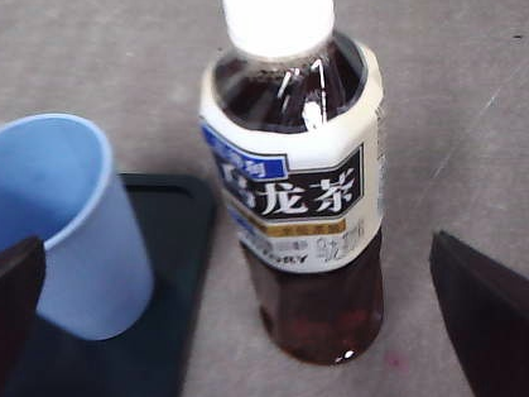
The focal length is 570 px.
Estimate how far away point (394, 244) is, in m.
0.317
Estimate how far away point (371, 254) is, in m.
0.225
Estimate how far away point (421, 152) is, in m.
0.355
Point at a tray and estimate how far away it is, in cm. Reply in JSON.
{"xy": [162, 321], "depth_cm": 30.4}
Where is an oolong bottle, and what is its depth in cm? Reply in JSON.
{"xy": [302, 159], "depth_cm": 16.5}
